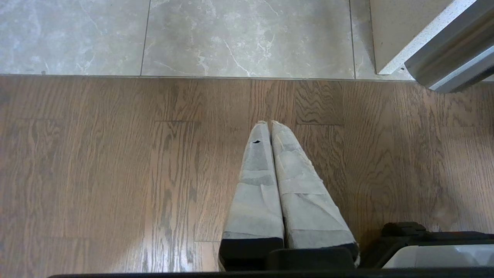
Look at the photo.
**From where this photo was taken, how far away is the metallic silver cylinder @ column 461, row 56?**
about 563 mm

